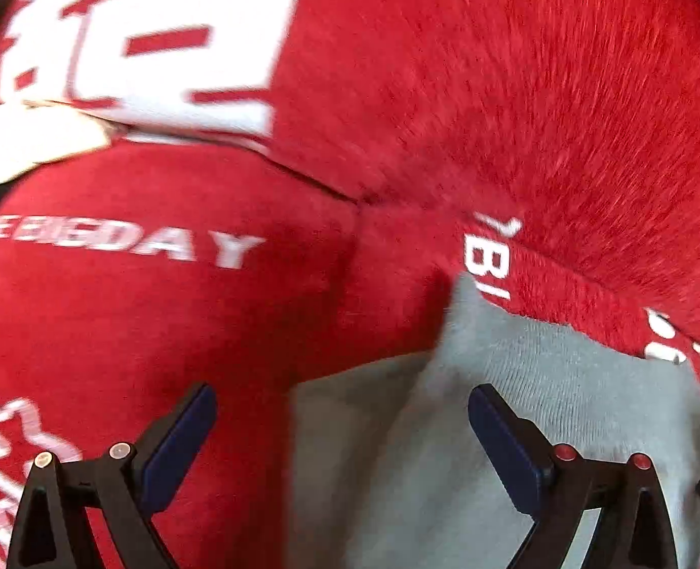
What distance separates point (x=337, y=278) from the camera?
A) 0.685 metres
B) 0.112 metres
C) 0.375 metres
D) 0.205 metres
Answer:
D
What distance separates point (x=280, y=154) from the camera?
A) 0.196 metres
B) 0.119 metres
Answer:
A
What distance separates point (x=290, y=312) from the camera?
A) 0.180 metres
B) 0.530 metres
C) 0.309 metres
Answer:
A
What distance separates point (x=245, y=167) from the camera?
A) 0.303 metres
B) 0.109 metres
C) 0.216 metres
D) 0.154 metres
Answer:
C
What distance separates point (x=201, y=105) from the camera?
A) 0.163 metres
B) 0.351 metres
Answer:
A
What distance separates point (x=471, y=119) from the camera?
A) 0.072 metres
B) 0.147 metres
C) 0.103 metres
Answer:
B
